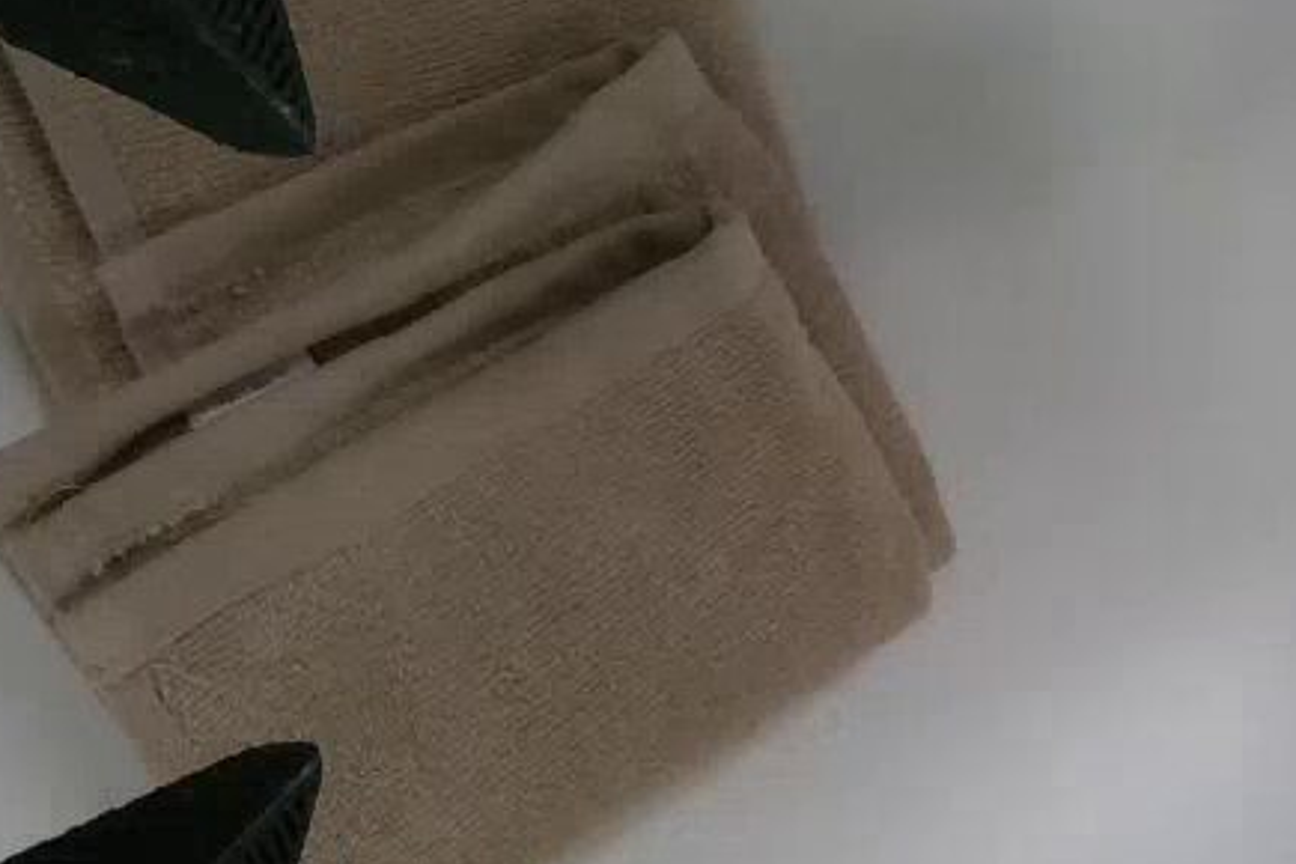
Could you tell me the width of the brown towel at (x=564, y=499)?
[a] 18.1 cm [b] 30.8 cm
[a] 18.1 cm

